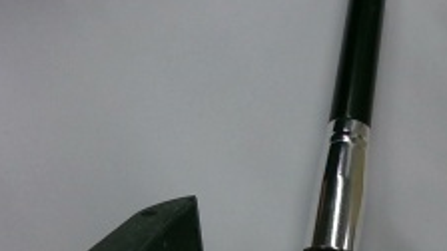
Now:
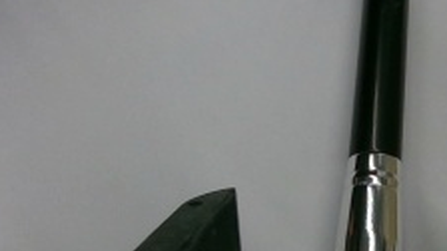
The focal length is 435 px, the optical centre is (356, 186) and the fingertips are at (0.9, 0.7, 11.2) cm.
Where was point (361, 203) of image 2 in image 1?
[335, 154]
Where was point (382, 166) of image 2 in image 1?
[354, 130]
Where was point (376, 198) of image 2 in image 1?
[346, 152]
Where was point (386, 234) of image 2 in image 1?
[352, 179]
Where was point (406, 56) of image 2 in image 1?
[379, 50]
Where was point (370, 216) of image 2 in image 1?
[341, 165]
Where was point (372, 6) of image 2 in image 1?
[354, 10]
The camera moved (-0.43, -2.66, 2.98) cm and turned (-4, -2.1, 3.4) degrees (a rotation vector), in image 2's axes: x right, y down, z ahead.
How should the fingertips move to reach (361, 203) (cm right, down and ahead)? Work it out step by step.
In image 1: (335, 154)
Lens distortion: small
Corrected for the turn = (335, 154) rotated by (4, 2.1, -3.4) degrees = (348, 124)
Disparity in y = 124 - 203 = -79 px
Pixels from centre = 124 - 186 = -62 px
Depth = (focal length * move down - pixels from centre * move ahead) / disparity = (435 * (-2.66) - (-62) * 2.98) / (-79) = (-1157.1 - (-184.76)) / (-79) = -972.34 / (-79) = 12.3 cm
Right of the camera = (x - centre x) * depth / focal length = (361 - 356) * 12.3 / 435 = 0.1 cm
Down from the camera = (y - centre y) * depth / focal length = (203 - 186) * 12.3 / 435 = 0.5 cm
Offset = (right, down, depth) - fingertips = (0.1, 0.5, 12.3) - (0.9, 0.7, 11.2) = (-0.8, -0.2, 1.1) cm
Between the fingers? maybe
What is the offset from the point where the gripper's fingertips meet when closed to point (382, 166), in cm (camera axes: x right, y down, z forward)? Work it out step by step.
In image 1: (354, 130)
Lens distortion: small
Corrected for the turn = (354, 130) rotated by (4, 2.1, -3.4) degrees = (366, 99)
Disparity in y = 99 - 166 = -67 px
Pixels from centre = 99 - 186 = -87 px
Depth = (focal length * move down - pixels from centre * move ahead) / disparity = (435 * (-2.66) - (-87) * 2.98) / (-67) = (-1157.1 - (-259.26)) / (-67) = -897.84 / (-67) = 13.4 cm
Right of the camera = (x - centre x) * depth / focal length = (382 - 356) * 13.4 / 435 = 0.8 cm
Down from the camera = (y - centre y) * depth / focal length = (166 - 186) * 13.4 / 435 = -0.6 cm
Offset = (right, down, depth) - fingertips = (0.8, -0.6, 13.4) - (0.9, 0.7, 11.2) = (-0.1, -1.3, 2.2) cm
Between the fingers? no
